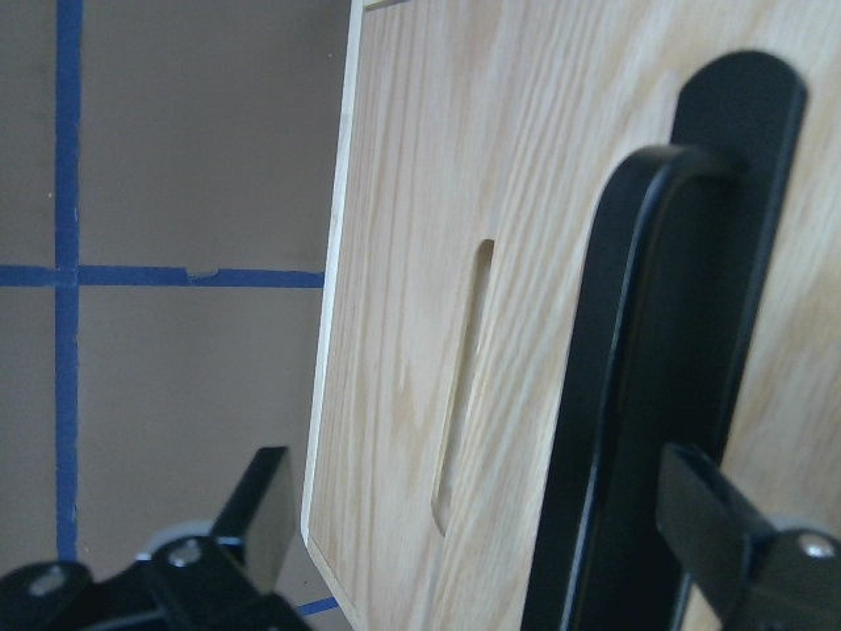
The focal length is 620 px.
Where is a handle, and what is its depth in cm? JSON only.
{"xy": [644, 396], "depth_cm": 13.6}
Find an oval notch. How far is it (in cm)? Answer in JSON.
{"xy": [460, 396], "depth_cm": 23.9}
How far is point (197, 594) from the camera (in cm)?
8.9
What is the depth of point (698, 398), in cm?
14.5
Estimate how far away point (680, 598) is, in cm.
15.3
